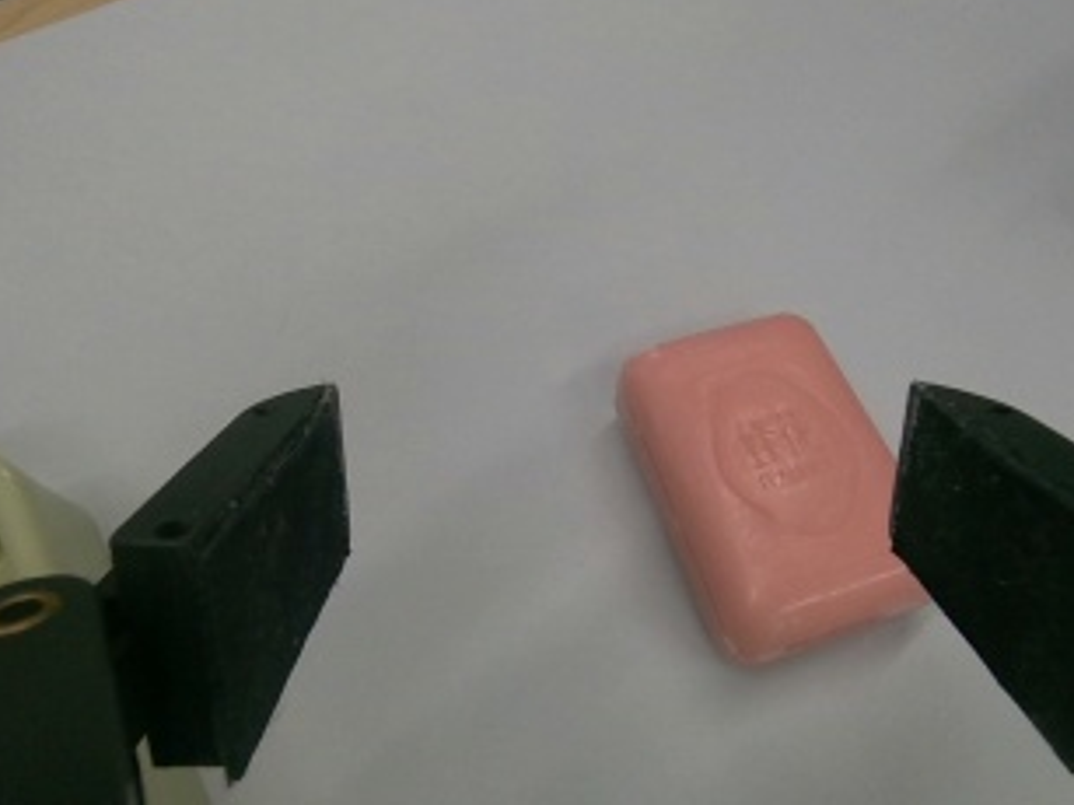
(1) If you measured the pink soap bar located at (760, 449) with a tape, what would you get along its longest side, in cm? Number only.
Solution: 7
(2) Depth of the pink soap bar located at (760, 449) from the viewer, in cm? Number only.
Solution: 17
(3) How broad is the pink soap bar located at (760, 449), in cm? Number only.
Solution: 5
